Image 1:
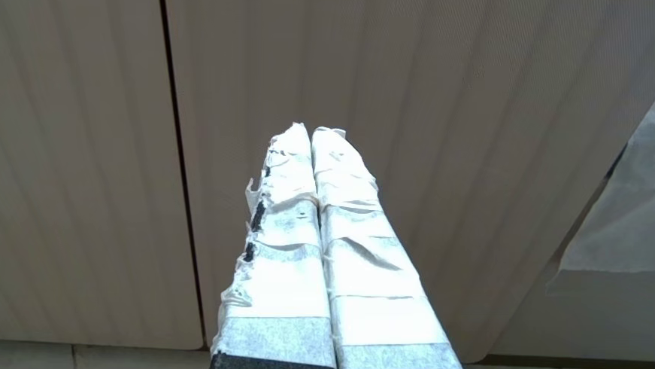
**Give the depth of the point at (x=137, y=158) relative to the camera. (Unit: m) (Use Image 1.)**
Roughly 0.453 meters from the viewpoint.

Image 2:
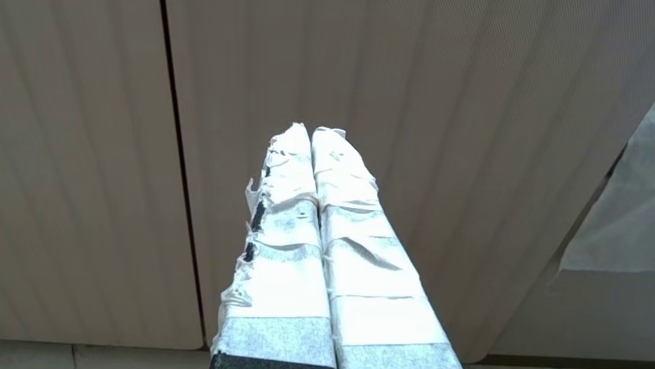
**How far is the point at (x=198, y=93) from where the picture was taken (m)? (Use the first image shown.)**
It's 0.409 meters away.

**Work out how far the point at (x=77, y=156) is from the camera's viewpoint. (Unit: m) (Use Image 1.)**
Around 0.447 meters.

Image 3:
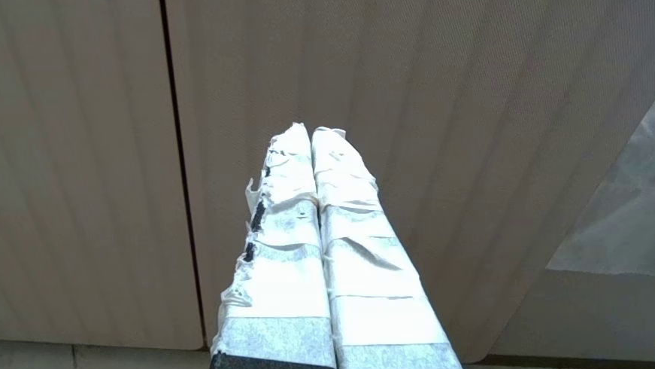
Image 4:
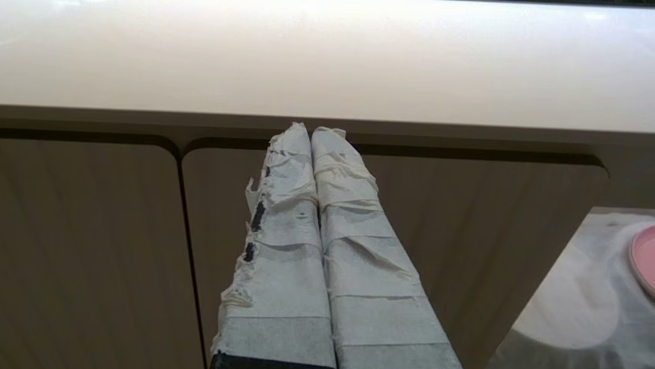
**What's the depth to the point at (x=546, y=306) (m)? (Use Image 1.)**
That's 0.690 meters.

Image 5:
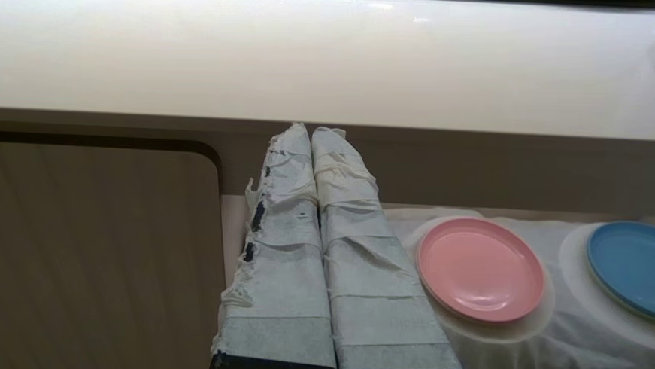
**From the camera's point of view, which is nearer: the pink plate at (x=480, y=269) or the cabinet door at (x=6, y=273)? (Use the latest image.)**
The cabinet door is the nearer one.

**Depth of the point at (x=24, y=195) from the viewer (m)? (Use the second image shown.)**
About 0.479 meters.

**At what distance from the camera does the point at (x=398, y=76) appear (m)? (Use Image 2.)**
Estimated at 0.413 meters.

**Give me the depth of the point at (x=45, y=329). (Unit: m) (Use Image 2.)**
The camera is 0.663 meters from the point at (x=45, y=329).

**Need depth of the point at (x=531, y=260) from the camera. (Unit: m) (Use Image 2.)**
Depth: 0.603 meters.

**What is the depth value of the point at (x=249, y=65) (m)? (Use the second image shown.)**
Maybe 0.394 meters.

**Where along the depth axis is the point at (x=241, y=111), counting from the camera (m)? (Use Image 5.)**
The camera is 0.428 meters from the point at (x=241, y=111).

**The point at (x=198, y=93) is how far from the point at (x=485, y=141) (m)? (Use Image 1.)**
Somewhere around 0.263 meters.

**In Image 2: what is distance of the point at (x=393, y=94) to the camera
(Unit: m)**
0.426 meters from the camera.

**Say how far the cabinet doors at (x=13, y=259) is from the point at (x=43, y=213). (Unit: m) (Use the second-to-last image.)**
roughly 0.101 meters

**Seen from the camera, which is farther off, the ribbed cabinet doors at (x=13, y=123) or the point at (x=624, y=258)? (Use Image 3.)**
The point at (x=624, y=258) is the more distant one.

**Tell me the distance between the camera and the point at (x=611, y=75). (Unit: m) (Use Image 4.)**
Roughly 0.537 meters.

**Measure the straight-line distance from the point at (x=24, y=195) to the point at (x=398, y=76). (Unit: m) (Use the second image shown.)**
~0.394 meters

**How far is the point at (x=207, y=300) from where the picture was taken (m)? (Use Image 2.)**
Roughly 0.625 meters.

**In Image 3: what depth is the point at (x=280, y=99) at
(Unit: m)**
The camera is 0.421 meters from the point at (x=280, y=99).

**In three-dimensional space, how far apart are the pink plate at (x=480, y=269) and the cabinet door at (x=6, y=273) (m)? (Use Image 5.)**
Around 0.721 meters, point to point.

